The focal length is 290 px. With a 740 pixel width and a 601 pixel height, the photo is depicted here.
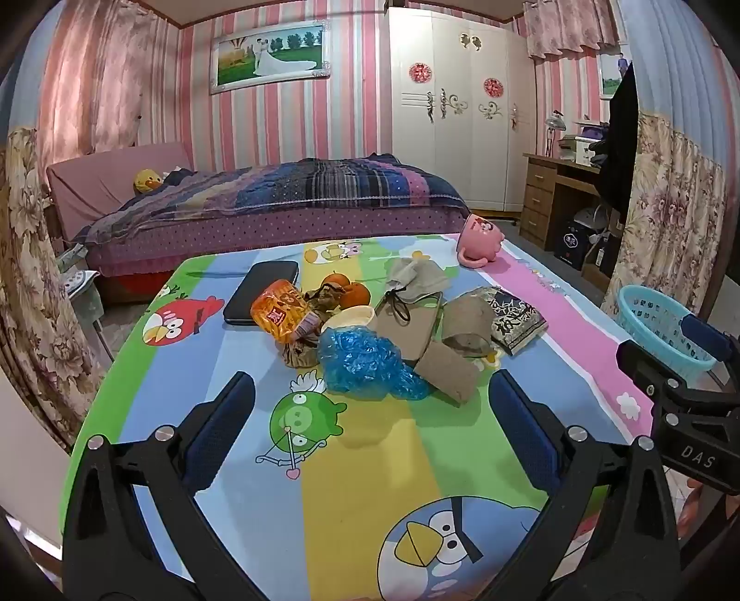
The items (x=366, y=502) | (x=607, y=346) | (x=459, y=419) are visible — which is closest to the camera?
(x=366, y=502)

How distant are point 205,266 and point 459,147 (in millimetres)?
2550

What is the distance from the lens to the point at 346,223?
117.5 cm

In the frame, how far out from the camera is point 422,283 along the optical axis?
37.8cm

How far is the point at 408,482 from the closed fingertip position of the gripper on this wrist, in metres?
0.11

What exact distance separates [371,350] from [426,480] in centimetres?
11.2

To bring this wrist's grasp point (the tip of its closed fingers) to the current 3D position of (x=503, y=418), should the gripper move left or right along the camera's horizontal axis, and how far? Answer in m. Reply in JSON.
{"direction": "right", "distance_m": 0.051}

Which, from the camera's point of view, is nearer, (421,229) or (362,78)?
(421,229)

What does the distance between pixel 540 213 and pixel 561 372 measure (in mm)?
2153

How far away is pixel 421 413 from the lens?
227mm

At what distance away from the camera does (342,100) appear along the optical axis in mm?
2500

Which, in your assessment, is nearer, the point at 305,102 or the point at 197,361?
the point at 197,361

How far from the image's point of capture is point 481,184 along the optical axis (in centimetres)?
251.7

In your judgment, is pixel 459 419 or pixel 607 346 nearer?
pixel 459 419

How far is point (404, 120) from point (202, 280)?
2.36 metres

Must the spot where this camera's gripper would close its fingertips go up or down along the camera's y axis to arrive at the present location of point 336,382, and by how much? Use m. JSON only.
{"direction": "down", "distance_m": 0.036}

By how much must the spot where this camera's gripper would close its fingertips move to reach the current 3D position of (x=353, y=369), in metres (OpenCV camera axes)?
(-0.013, 0.025, 0.091)

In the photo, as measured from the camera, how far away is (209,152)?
253.0 centimetres

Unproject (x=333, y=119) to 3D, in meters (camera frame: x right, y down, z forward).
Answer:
(-0.380, -1.844, 2.599)

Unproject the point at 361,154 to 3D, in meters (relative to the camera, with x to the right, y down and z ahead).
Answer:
(-0.084, -1.506, 2.829)

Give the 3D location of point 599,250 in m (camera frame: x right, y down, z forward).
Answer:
(1.525, -0.292, 1.432)

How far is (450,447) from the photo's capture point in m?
0.19

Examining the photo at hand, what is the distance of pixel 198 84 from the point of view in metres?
2.08

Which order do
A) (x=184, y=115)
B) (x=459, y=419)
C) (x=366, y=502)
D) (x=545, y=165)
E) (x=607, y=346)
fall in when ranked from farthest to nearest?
(x=184, y=115), (x=545, y=165), (x=607, y=346), (x=459, y=419), (x=366, y=502)

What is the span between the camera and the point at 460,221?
119.8 cm

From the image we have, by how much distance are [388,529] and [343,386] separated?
119 millimetres

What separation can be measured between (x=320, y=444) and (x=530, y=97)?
131.55 inches
